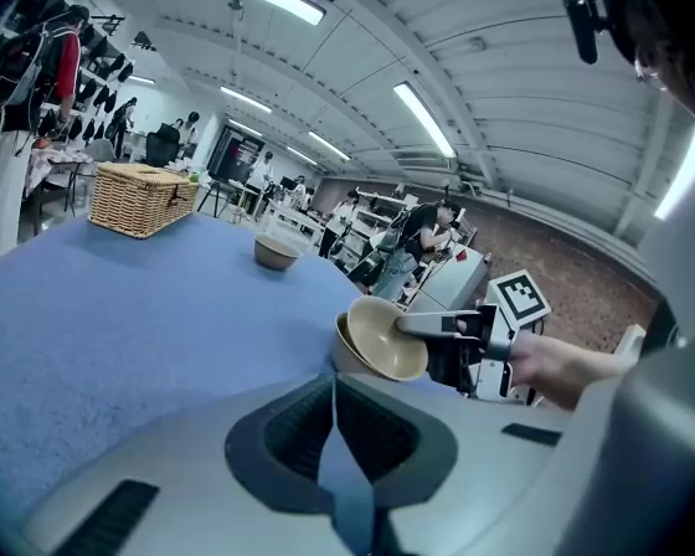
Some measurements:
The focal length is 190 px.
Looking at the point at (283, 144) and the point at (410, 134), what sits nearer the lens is the point at (410, 134).
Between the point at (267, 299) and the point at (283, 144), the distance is 19.3 ft.
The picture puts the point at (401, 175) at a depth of 13.2 ft.
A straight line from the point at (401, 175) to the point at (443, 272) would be 9.1 ft long.
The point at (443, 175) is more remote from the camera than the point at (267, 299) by 8.4 ft.
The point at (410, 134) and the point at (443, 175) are 3.0 ft apart.
